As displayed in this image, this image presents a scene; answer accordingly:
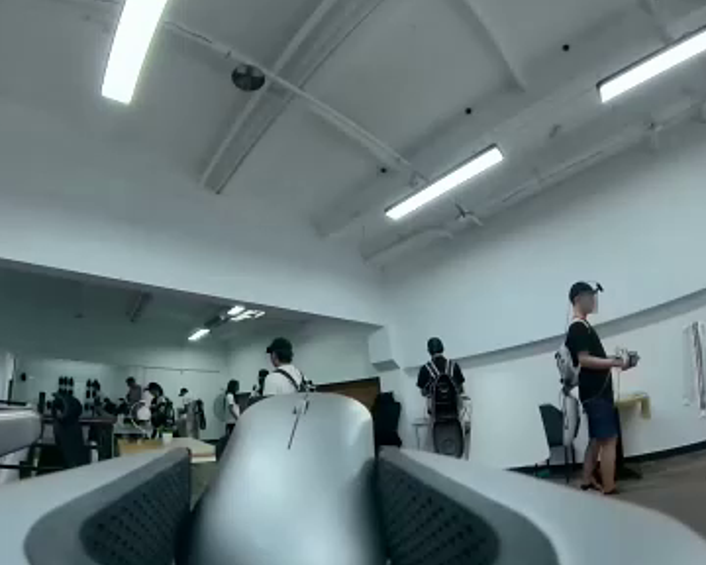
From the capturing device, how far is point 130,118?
2.099 meters

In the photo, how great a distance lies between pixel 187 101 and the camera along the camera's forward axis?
216.5 centimetres

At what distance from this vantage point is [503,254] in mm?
3814

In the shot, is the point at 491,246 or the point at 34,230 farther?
the point at 491,246

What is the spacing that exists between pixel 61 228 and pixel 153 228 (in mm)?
856

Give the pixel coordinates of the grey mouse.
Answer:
(287, 509)

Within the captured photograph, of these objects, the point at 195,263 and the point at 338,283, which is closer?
the point at 195,263

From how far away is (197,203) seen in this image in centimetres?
287.0

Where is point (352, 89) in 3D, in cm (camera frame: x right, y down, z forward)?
(5.4, -170.7, 243.3)

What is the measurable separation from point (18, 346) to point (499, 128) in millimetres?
8609

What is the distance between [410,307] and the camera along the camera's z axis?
4.601 m

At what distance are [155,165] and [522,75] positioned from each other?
3667mm

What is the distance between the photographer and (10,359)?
3.428 m

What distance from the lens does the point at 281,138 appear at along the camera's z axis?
277.5cm

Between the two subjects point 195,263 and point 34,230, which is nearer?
point 34,230

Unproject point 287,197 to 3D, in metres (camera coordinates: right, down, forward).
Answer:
(-0.796, -1.085, 3.609)

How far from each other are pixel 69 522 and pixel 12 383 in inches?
302.96

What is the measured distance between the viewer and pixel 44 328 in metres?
4.088
